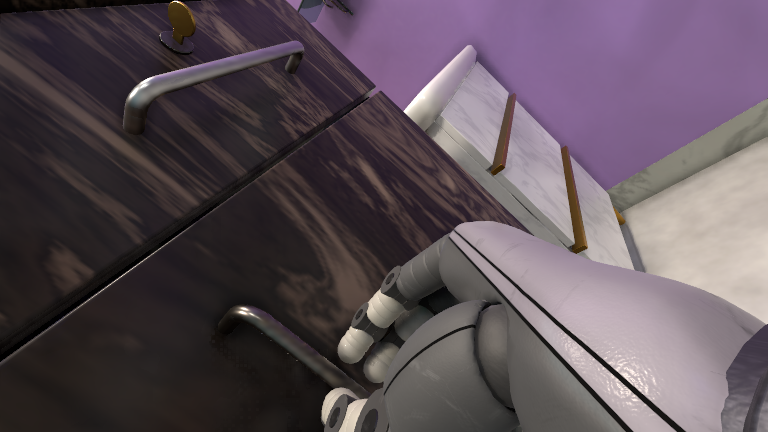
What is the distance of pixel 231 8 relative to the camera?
312 mm

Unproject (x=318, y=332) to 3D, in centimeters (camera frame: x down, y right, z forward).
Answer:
(6.7, -3.8, 19.1)

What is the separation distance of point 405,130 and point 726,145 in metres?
1.122

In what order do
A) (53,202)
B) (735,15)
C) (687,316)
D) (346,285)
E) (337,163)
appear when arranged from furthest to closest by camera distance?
(735,15) → (337,163) → (346,285) → (53,202) → (687,316)

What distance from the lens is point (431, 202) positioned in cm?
33.5

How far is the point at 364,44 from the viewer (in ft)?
3.789

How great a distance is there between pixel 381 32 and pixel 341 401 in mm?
1204

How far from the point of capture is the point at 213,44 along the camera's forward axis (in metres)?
0.270

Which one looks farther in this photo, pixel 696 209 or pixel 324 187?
pixel 696 209

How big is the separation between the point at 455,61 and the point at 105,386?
837mm

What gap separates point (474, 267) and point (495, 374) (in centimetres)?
3.1

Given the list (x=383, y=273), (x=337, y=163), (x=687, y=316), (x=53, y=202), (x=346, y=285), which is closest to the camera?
(x=687, y=316)

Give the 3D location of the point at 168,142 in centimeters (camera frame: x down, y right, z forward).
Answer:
(-4.4, -13.0, 19.9)

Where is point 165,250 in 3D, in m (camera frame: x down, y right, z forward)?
(0.017, -0.110, 0.166)

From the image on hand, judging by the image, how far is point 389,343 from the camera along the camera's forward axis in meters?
0.169

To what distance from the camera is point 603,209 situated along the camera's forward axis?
95.4 cm

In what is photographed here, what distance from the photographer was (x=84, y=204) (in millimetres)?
157

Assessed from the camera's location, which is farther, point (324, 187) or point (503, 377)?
point (324, 187)

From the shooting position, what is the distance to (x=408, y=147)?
36.7 cm

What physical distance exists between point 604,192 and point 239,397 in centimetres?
122.6

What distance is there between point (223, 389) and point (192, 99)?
18.6 centimetres

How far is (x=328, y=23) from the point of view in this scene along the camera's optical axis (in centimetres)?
115.9

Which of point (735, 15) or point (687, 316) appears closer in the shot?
point (687, 316)
